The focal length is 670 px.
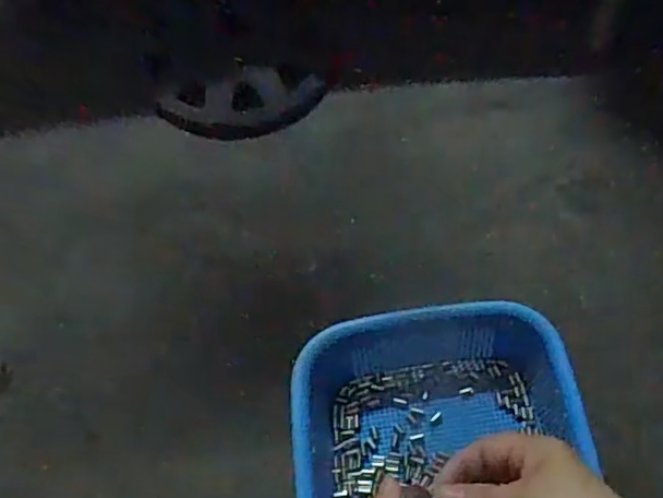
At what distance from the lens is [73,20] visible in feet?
3.354

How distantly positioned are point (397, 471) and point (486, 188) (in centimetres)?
58.8

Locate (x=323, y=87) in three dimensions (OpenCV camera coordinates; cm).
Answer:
(-0.1, -23.4, 107.1)

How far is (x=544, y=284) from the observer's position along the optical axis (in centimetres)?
89.7

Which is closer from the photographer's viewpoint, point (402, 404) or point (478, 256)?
point (402, 404)

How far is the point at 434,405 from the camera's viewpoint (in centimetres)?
52.9

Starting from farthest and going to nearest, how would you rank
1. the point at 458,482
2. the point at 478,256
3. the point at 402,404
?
the point at 478,256 > the point at 402,404 > the point at 458,482

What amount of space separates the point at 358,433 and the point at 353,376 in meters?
0.049

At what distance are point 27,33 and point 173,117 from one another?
0.653 feet

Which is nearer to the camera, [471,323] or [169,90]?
[471,323]

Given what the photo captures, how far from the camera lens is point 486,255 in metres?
0.939

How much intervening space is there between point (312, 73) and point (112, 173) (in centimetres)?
32.0

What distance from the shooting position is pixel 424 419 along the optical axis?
0.524 m

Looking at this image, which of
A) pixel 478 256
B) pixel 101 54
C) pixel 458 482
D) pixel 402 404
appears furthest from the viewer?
pixel 101 54

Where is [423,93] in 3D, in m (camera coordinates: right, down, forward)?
(0.148, -0.230, 1.049)

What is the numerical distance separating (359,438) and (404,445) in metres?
0.036

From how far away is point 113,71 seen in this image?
3.424 feet

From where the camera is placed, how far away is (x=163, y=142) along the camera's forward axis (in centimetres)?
102.8

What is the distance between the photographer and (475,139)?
1.022 m

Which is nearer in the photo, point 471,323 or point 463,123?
point 471,323

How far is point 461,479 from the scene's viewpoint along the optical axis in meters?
0.376

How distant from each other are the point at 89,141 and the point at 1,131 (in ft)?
0.345

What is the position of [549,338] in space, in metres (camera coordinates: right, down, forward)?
(0.166, 0.067, 0.482)
